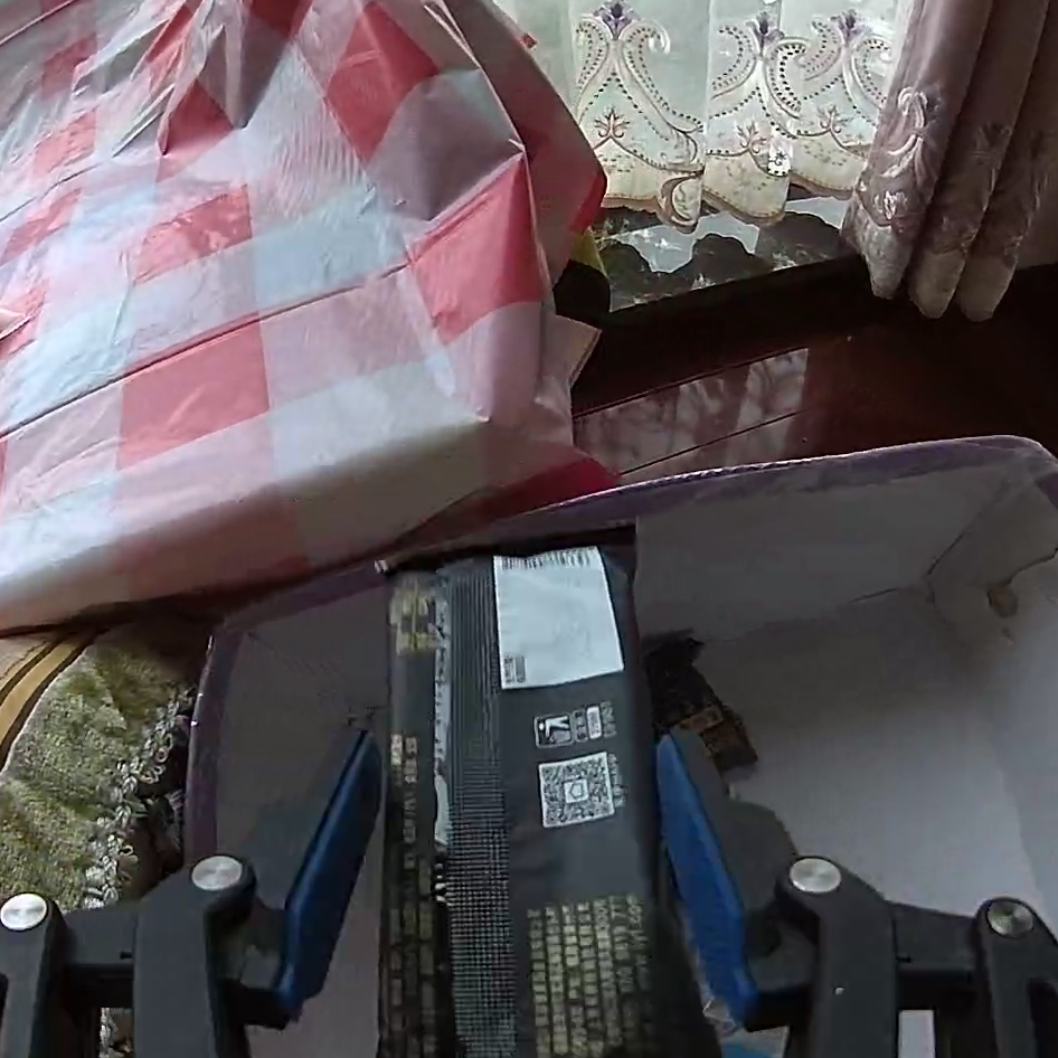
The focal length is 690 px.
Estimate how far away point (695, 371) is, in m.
1.046
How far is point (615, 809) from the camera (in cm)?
10.5
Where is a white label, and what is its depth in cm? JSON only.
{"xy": [555, 611], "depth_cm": 12.5}
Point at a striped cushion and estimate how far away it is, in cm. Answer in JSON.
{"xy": [34, 752], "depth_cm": 14.1}
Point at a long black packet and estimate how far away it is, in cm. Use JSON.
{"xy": [537, 984], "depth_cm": 9.0}
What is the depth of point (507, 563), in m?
0.132
